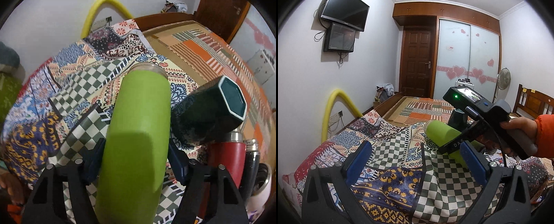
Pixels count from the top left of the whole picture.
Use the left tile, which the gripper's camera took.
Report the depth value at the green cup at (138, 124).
Estimated at 83 mm.
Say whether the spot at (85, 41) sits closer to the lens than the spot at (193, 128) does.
nope
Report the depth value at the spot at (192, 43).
478 mm from the camera.
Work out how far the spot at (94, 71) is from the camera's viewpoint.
Roughly 194 mm.
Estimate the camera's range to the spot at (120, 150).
It's 78 mm away.
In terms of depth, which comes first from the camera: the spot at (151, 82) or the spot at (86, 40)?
Pretty sure it's the spot at (151, 82).
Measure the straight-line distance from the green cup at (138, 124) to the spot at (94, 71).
Roughly 168 mm.
